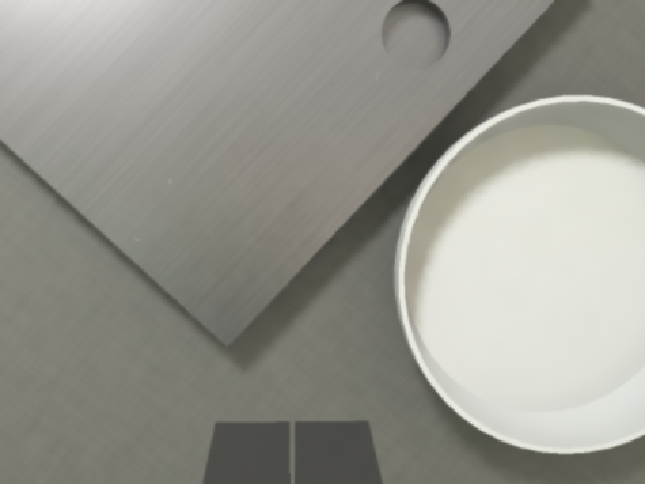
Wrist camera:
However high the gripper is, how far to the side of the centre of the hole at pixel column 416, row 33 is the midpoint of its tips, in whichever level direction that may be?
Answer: ~0.09 metres
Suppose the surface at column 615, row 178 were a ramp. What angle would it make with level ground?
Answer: ~0°
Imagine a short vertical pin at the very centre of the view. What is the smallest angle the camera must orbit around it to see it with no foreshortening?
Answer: ~82°
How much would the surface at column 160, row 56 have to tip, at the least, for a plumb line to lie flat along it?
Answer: ~90°
